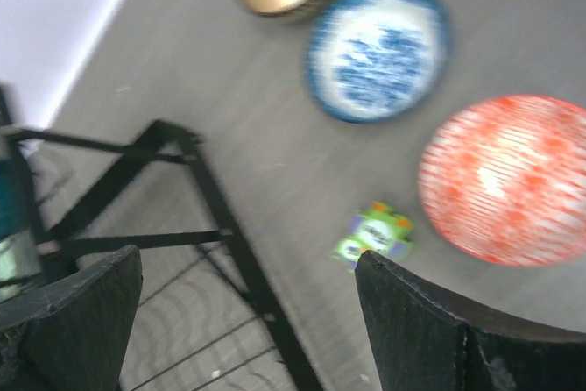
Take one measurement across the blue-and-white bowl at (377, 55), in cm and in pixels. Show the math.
True size: about 12.1 cm
Edges: (306, 59), (448, 59)
Size in pixels = 448 - 306 = 142 px
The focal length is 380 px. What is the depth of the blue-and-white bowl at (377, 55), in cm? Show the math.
Distance from the camera = focal length * true size / size in pixels = 380 * 12.1 / 142 = 32.4 cm
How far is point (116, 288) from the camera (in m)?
0.120
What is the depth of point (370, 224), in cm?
34.5
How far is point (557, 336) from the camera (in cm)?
6.2
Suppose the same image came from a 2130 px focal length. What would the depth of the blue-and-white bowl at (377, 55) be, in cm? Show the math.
Distance from the camera = focal length * true size / size in pixels = 2130 * 12.1 / 142 = 181.5 cm
